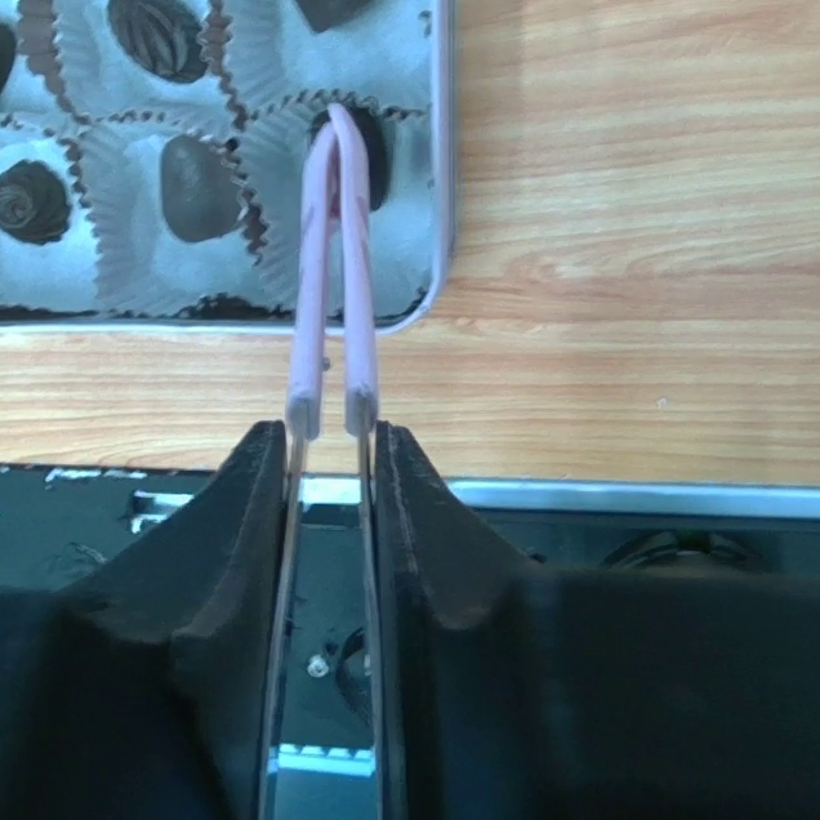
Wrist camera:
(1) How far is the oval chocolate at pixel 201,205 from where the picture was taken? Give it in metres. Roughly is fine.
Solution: 0.26 m.
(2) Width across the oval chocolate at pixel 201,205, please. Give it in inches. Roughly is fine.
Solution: 1 in.
